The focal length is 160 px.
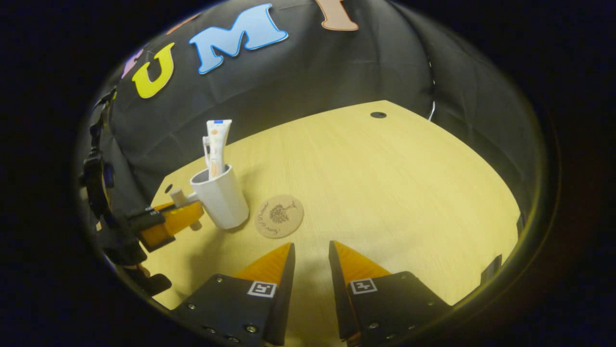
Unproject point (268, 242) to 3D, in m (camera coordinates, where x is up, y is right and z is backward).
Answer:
(-0.115, -0.063, -0.221)

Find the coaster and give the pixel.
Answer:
(279, 216)

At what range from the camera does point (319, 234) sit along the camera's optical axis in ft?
0.70

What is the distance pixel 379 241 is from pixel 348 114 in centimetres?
46.4

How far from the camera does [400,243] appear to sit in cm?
16.9

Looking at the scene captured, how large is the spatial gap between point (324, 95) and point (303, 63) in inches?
6.42

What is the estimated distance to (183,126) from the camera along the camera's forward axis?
0.45m

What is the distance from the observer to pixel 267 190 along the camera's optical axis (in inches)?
12.24

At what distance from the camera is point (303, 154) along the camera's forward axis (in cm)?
37.5

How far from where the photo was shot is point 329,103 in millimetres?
526

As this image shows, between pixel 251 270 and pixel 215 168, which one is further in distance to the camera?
pixel 215 168

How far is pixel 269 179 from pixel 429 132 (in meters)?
0.45

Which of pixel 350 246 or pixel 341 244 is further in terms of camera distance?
pixel 350 246

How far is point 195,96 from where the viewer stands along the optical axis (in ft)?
1.26

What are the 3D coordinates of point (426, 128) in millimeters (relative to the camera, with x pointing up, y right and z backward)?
(164, 344, -335)

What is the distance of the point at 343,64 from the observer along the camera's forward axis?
40.6cm

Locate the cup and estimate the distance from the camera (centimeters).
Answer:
(220, 196), 20.3 centimeters

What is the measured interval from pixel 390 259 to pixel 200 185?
282 millimetres

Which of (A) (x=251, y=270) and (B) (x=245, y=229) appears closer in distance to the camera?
(A) (x=251, y=270)
